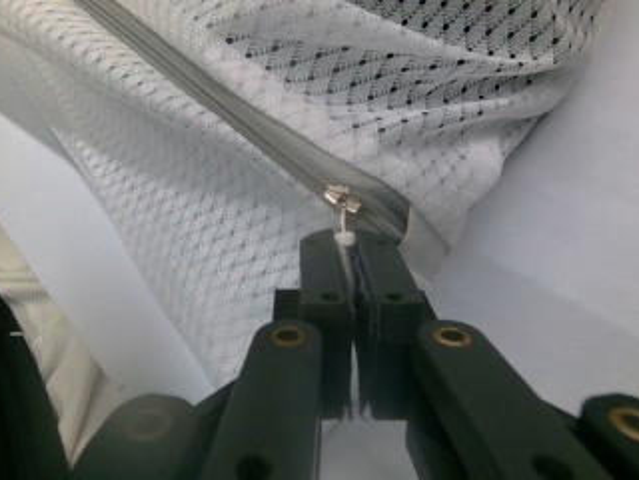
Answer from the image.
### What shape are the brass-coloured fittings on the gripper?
Round rings

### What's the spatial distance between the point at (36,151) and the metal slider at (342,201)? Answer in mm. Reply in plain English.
Around 185 millimeters.

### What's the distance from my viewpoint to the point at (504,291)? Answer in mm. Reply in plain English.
Close to 145 millimeters.

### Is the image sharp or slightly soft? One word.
Soft

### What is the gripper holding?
A zipper pull

